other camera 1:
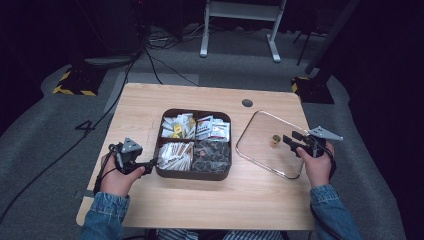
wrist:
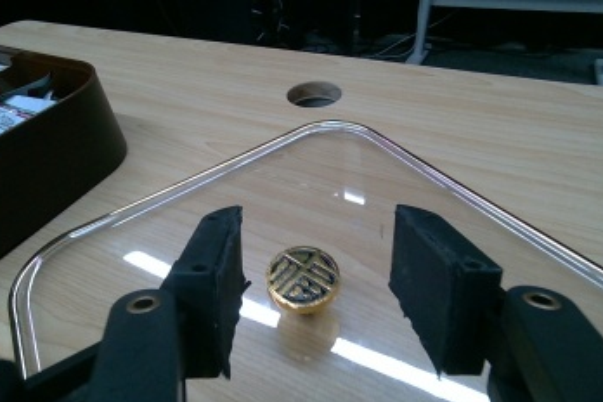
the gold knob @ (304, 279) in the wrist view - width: 3.3 centimetres
